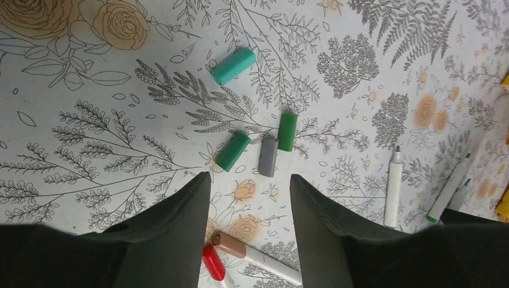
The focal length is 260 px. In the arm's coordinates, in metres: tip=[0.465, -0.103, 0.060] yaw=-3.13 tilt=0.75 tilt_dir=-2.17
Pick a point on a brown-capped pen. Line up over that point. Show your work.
Brown-capped pen: pixel (229, 244)
Going straight down, the gripper lands at: (222, 156)
Gap right in the picture ~ 0.003 m
Gap up in the picture ~ -0.077 m
Picture right, in the arm's axes = (cos(yaw), sin(yaw)) = (cos(-3.13), sin(-3.13)) = (-1.000, -0.012)
Picture up, in the arm's axes = (-sin(yaw), cos(yaw)) = (0.012, -1.000)
Move = gap right * picture right + gap up * picture up = 0.003 * (-1.000, -0.012) + (-0.077) * (0.012, -1.000) = (-0.004, 0.077) m
Target = tip + move = (0.465, -0.103) + (-0.004, 0.077) = (0.461, -0.026) m
Distance to move = sqrt((-0.004)**2 + 0.077**2) = 0.077 m
Lined up before moving (within 0.02 m)? 0.077 >= 0.02, so no
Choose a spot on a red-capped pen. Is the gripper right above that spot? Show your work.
Red-capped pen: pixel (212, 262)
Going straight down, the gripper lands at: (222, 156)
Gap right in the picture ~ -0.012 m
Gap up in the picture ~ -0.088 m
Picture right, in the arm's axes = (cos(yaw), sin(yaw)) = (cos(-3.13), sin(-3.13)) = (-1.000, -0.012)
Picture up, in the arm's axes = (-sin(yaw), cos(yaw)) = (0.012, -1.000)
Move = gap right * picture right + gap up * picture up = -0.012 * (-1.000, -0.012) + (-0.088) * (0.012, -1.000) = (0.011, 0.088) m
Target = tip + move = (0.465, -0.103) + (0.011, 0.088) = (0.476, -0.015) m
Distance to move = sqrt(0.011**2 + 0.088**2) = 0.089 m
Lined up (within 0.02 m)? 0.089 >= 0.02, so no
